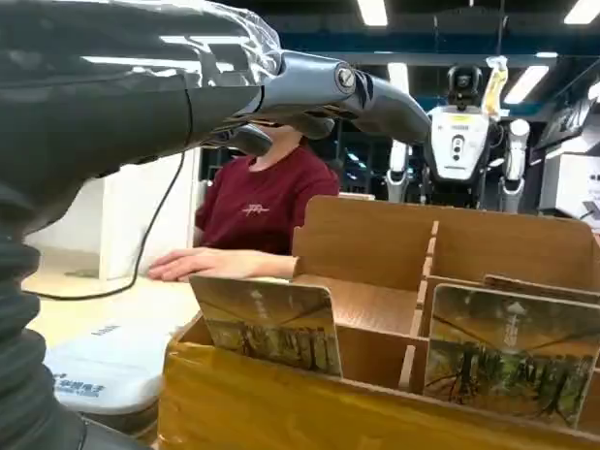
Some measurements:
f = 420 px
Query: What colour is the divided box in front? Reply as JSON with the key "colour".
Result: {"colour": "brown"}
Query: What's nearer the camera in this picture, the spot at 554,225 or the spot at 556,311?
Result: Looks like the spot at 556,311.
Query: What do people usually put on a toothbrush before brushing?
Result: Toothpaste
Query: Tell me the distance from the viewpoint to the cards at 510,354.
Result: 14.5cm.
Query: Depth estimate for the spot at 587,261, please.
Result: About 25.1cm.
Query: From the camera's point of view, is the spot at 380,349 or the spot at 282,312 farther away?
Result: The spot at 380,349 is the farther one.
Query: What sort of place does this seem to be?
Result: It looks like an indoor robotics lab or workshop, with a humanoid robot standing in the background.
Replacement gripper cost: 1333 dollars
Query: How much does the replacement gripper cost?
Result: 1333 dollars
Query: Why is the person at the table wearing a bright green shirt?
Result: The person's shirt is actually maroon, not bright green.
